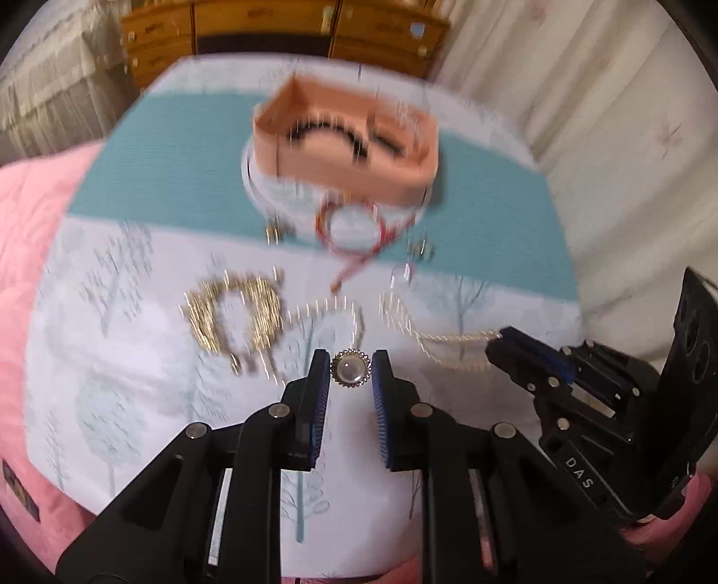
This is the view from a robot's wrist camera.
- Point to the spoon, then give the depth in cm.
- not visible
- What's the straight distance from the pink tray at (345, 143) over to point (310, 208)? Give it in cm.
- 10.0 cm
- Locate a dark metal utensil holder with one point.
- not found
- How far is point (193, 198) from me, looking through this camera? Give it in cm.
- 22.6 cm
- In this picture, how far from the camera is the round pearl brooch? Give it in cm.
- 13.6 cm
